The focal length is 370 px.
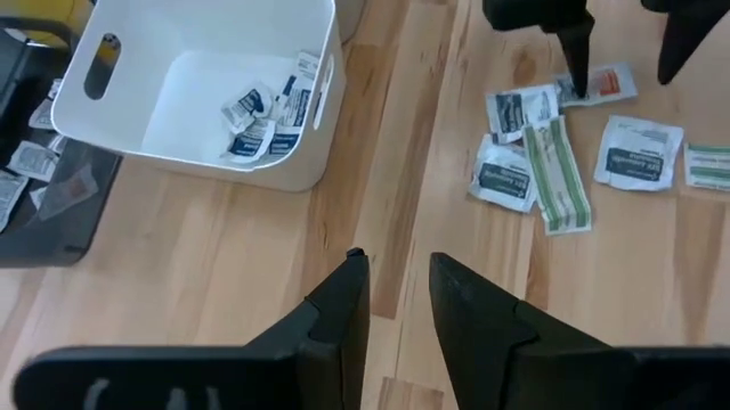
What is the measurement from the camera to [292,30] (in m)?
0.30

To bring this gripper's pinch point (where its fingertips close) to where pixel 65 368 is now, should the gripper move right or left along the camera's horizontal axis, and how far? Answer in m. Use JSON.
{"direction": "left", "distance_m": 0.037}

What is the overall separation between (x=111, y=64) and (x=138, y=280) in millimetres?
181

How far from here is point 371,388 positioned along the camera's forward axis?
263mm

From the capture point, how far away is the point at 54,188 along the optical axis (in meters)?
0.29

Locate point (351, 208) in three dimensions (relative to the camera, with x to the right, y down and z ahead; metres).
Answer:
(-0.012, 0.001, 0.298)

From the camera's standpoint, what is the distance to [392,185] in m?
0.30

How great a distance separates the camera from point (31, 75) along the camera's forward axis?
0.36 meters

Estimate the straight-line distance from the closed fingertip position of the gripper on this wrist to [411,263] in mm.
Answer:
174

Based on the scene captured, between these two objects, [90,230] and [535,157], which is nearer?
[535,157]

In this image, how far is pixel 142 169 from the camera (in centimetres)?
33.7

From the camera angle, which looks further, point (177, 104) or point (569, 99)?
point (177, 104)

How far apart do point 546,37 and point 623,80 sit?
0.07 m

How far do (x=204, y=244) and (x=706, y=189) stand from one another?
38.6cm

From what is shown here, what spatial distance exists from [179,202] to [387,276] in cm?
19.4

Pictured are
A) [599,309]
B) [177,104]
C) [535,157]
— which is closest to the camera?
[599,309]

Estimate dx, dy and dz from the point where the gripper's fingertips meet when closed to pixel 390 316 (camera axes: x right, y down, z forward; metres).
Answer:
(0.007, 0.061, 0.164)

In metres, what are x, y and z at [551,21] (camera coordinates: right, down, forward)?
(0.125, -0.127, 0.249)

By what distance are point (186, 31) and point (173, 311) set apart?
0.25 meters

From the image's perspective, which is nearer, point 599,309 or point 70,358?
point 70,358

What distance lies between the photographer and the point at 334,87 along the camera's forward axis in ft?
0.95

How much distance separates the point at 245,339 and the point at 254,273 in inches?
2.00

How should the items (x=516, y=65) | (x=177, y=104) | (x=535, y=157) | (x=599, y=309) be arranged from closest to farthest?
(x=599, y=309) → (x=535, y=157) → (x=516, y=65) → (x=177, y=104)

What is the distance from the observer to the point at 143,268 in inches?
12.32

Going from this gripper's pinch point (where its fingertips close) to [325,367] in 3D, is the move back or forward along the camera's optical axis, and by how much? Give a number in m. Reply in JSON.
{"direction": "back", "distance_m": 0.062}

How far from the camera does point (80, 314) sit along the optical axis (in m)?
0.31

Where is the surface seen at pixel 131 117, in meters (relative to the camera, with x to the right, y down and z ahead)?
(-0.209, -0.080, 0.325)
